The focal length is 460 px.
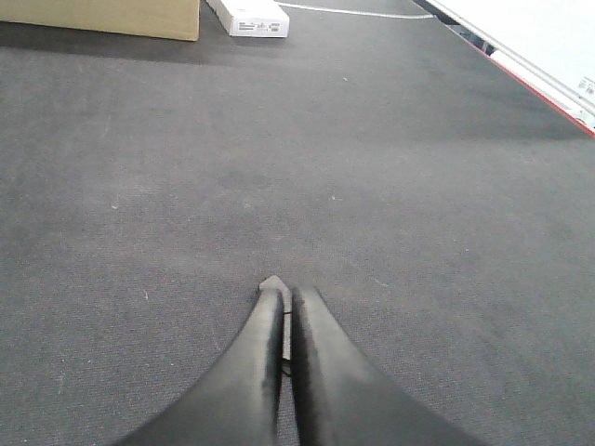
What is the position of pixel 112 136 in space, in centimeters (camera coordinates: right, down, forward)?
(-24.6, -9.5, 65.3)

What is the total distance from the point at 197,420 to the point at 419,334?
44.0 cm

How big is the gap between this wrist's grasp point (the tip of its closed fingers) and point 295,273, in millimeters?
384

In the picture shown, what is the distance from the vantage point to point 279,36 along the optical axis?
1.08 meters

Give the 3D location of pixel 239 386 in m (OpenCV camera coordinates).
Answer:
(-0.007, 0.029, 0.072)

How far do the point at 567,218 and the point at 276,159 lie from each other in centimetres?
43.5

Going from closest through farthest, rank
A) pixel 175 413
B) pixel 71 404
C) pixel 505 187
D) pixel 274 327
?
pixel 175 413 → pixel 274 327 → pixel 71 404 → pixel 505 187

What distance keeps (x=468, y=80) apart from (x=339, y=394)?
1.12 metres

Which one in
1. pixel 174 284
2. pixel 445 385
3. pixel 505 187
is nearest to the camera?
pixel 445 385

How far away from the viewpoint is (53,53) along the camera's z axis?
0.83m

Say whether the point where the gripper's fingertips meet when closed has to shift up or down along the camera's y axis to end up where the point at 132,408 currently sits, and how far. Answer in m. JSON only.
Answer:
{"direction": "down", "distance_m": 0.130}

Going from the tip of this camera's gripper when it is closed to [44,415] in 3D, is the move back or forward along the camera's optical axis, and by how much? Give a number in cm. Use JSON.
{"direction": "forward", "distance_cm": 22.3}

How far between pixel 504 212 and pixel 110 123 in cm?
58.8

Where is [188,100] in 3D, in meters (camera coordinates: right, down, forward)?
(-0.165, -0.172, 0.774)

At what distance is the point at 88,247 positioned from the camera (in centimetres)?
48.0

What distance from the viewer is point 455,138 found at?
0.82 m

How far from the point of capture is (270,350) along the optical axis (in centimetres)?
8.5

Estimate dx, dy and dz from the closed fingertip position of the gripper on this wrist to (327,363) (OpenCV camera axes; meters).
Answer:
(0.007, -0.002, -0.041)

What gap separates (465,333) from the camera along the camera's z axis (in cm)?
47.5

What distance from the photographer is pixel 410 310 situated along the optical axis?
0.49 m

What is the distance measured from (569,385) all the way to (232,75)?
2.339 feet

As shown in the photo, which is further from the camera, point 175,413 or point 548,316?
point 548,316

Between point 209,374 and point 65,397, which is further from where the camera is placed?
point 65,397

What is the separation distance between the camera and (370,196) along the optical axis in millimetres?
640

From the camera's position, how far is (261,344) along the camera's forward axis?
3.41 inches

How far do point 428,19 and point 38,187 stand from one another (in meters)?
1.26

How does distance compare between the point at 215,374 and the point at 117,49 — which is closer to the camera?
the point at 215,374
